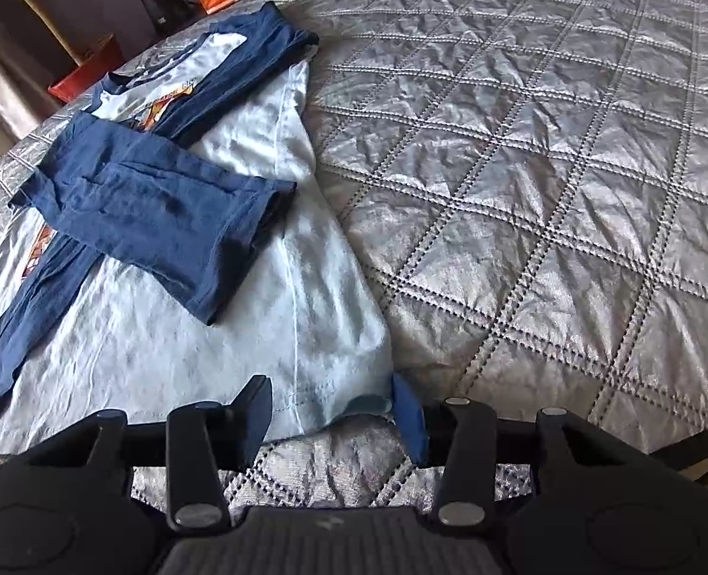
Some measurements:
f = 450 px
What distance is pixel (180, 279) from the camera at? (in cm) Pixel (180, 279) sits about 24.1 cm away.
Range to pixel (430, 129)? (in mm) Depth: 244 mm.
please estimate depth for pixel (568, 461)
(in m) 0.069 m, roughly.
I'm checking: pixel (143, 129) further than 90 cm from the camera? No
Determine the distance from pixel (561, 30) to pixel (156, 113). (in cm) Somewhere around 38.4 cm.
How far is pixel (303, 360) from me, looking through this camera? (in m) Pixel (303, 360) sits about 0.184 m away.
